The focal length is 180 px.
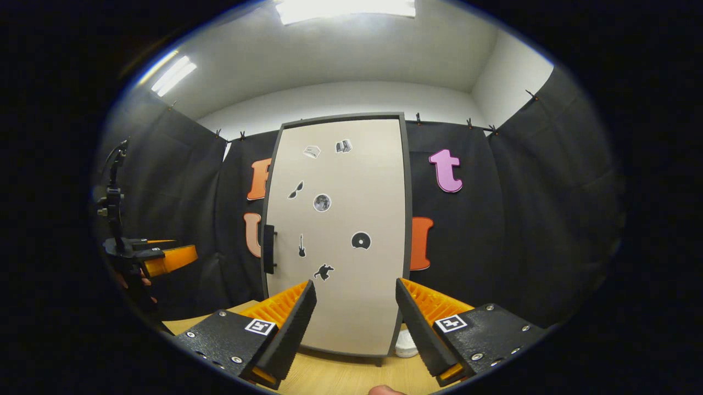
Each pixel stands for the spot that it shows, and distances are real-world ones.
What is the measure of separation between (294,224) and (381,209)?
25.1cm

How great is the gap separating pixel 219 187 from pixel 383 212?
127.6cm

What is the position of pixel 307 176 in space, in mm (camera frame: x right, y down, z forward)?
(-133, -83, 500)

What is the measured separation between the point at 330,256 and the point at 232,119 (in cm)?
213.8

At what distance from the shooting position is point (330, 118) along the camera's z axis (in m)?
0.520

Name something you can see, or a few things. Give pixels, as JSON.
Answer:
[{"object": "dark vertical handle", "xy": [268, 248]}]

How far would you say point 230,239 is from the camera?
38.96 inches

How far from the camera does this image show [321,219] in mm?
476

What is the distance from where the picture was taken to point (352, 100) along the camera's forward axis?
1492 millimetres

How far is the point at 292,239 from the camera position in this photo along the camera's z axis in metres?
0.471

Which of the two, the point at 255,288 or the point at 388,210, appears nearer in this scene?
the point at 388,210

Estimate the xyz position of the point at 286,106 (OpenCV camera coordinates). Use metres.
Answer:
(-0.708, -1.151, 1.515)

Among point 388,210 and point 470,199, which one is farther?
point 470,199

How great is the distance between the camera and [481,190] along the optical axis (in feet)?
2.469

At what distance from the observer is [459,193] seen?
0.759m

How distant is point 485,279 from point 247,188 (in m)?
1.664

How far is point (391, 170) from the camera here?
0.474 metres

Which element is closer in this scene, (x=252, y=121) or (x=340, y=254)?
(x=340, y=254)
